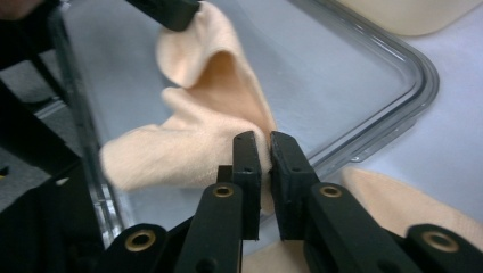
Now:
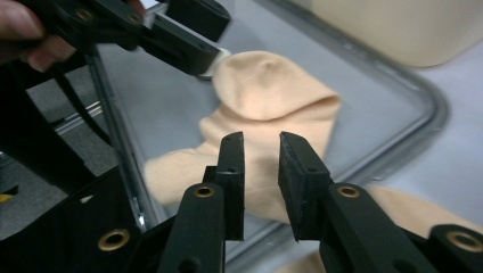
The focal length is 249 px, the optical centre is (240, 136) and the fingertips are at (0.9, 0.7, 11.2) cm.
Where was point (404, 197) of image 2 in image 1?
[381, 180]
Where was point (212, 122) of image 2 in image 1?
[177, 92]
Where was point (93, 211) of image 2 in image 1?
[69, 193]
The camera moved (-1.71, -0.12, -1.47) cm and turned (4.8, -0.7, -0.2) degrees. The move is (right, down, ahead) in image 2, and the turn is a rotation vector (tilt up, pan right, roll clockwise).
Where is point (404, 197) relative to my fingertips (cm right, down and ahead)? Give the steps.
In image 1: (381, 180)
Lens distortion: small, but the parallax is too slight for a reliable depth
Estimated depth ~ 11.9 cm
Right of the camera = (x - centre x) * depth / focal length = (404 - 240) * 11.9 / 249 = 7.8 cm
Down from the camera = (y - centre y) * depth / focal length = (197 - 136) * 11.9 / 249 = 2.9 cm
From the fingertips = (right, down, depth) - fingertips = (7.8, 2.9, 11.9) - (0.9, 0.7, 11.2) = (6.9, 2.2, 0.7) cm
Would the fingertips close on that exact spot? no
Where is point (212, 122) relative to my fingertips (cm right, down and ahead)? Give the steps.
In image 1: (177, 92)
Lens distortion: small
Corrected for the turn = (177, 92) rotated by (-4.8, 0.7, 0.2) degrees = (181, 113)
Shift in x = 181 - 212 = -31 px
Pixels from centre = 181 - 240 = -59 px
Depth = (focal length * move right - pixels from centre * move ahead) / shift = (249 * (-1.71) - (-59) * (-1.47)) / (-31) = (-425.79 - 86.73) / (-31) = -512.52 / (-31) = 16.5 cm
Right of the camera = (x - centre x) * depth / focal length = (212 - 240) * 16.5 / 249 = -1.9 cm
Down from the camera = (y - centre y) * depth / focal length = (122 - 136) * 16.5 / 249 = -0.9 cm
From the fingertips = (right, down, depth) - fingertips = (-1.9, -0.9, 16.5) - (0.9, 0.7, 11.2) = (-2.8, -1.6, 5.3) cm
Would the fingertips close on that exact spot? no
